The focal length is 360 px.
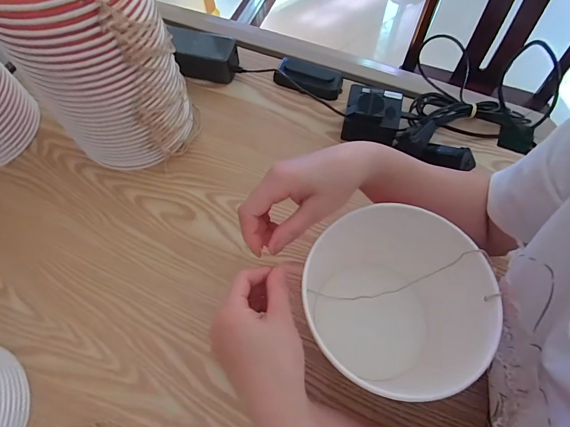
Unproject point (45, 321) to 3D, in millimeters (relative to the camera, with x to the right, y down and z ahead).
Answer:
(-275, 124, 420)

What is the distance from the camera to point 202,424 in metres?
0.377

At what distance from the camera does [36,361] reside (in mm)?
403

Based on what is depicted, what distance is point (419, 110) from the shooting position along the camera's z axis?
53.5 centimetres

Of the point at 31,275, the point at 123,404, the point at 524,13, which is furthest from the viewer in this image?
the point at 524,13

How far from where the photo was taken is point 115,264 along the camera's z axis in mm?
449

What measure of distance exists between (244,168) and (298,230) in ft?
0.747

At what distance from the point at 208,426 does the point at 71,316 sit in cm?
20.1

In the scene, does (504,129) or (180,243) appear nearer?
(180,243)

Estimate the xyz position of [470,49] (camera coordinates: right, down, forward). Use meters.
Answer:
(0.515, -0.456, 0.989)

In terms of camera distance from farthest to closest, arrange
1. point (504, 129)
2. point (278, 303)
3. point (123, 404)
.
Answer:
point (504, 129) > point (123, 404) > point (278, 303)

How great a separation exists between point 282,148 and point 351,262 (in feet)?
0.647

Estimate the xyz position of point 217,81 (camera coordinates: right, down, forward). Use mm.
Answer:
(-108, -212, 576)

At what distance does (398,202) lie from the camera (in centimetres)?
33.8

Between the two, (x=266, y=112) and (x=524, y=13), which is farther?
(x=524, y=13)

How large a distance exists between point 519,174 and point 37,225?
55.8 centimetres

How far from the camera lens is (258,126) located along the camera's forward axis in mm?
541

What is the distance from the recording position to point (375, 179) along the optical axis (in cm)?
33.3

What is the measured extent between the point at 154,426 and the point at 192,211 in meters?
0.246

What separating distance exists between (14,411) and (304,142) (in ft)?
1.498

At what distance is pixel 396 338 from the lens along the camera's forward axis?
1.299 ft

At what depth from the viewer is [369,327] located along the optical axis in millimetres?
406

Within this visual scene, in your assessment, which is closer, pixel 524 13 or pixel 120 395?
pixel 120 395
